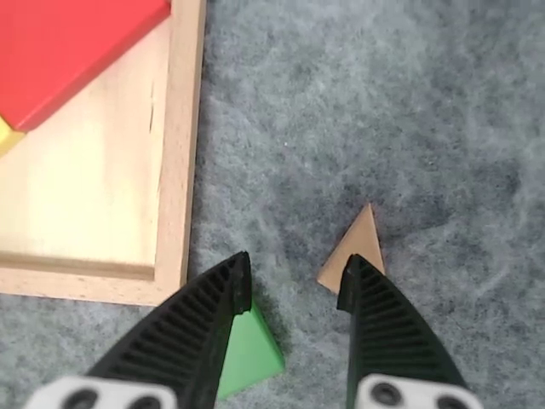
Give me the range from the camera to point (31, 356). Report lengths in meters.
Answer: Point (31, 356) sits about 0.152 m away.
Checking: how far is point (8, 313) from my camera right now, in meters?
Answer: Depth: 0.150 m.
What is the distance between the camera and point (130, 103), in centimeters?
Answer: Its depth is about 13.9 cm.
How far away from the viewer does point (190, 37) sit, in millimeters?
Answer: Somewhere near 130 mm.
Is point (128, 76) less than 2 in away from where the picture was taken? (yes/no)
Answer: No.
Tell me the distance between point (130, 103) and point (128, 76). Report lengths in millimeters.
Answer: roughly 10 mm
